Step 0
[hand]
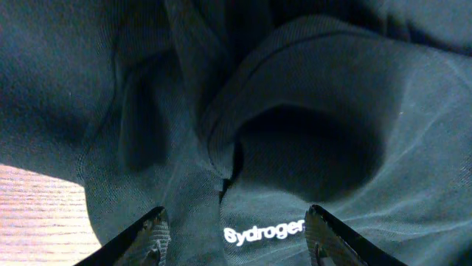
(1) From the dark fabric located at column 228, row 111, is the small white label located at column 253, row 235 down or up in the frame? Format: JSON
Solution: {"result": "down"}
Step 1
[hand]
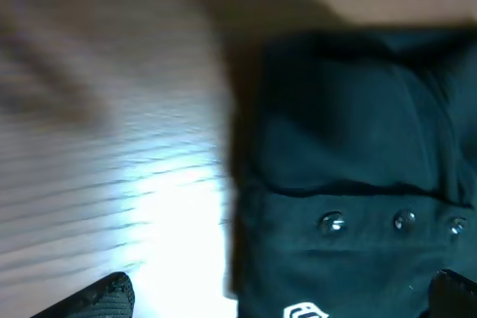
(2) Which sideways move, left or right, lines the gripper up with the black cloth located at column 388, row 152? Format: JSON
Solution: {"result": "right"}
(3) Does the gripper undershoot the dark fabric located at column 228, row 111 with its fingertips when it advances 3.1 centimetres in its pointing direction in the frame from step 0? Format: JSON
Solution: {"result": false}
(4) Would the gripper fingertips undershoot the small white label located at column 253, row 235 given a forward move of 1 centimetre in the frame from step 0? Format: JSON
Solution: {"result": true}
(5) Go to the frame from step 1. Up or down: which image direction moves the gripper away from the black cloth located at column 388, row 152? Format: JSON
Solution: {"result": "down"}
